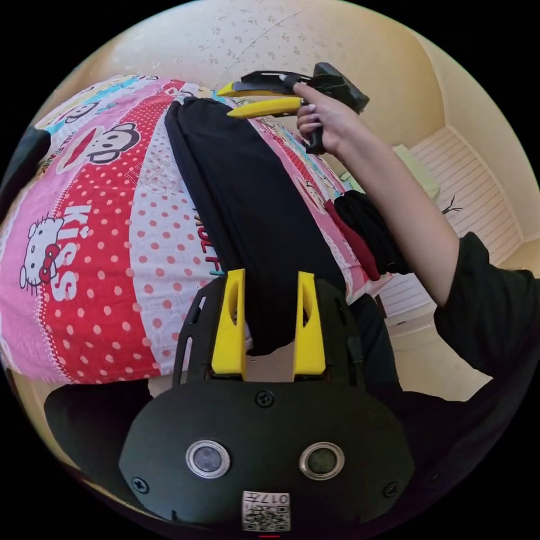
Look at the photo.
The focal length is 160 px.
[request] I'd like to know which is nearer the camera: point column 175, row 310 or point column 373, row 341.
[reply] point column 175, row 310
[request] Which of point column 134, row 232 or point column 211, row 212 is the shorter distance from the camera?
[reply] point column 134, row 232
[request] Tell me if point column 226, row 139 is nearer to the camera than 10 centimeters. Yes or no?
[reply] no
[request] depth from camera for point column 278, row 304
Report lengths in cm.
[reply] 20.8 centimeters
